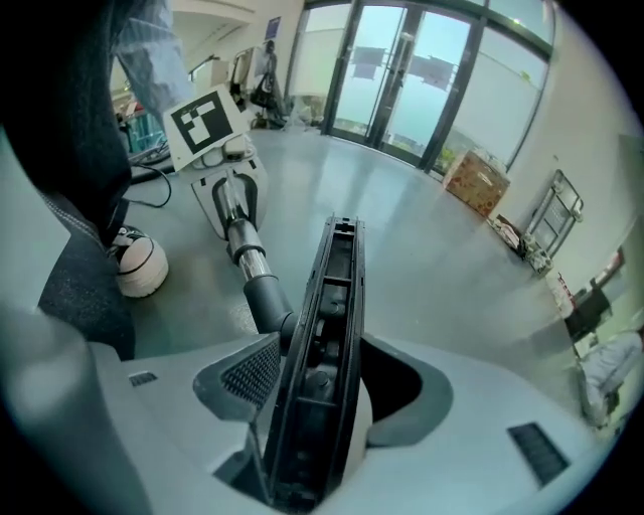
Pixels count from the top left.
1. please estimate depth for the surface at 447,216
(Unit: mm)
623 mm
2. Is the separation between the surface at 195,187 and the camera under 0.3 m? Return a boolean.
true
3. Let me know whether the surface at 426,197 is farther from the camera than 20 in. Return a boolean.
true
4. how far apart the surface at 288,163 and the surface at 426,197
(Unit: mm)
765 mm
